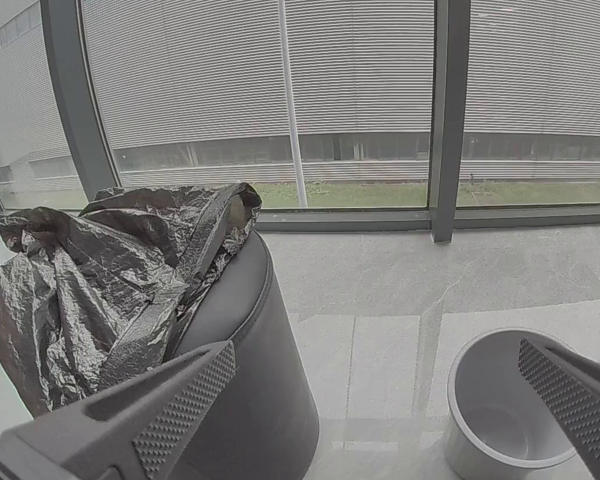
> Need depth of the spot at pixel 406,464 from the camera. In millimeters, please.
487 millimeters
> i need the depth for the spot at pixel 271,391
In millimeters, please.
340 millimeters
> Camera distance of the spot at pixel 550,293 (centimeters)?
69.6 centimeters
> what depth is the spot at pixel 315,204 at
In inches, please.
47.7 inches
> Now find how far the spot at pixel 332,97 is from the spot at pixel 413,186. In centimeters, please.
44.8 centimeters
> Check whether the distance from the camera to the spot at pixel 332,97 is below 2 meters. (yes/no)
yes
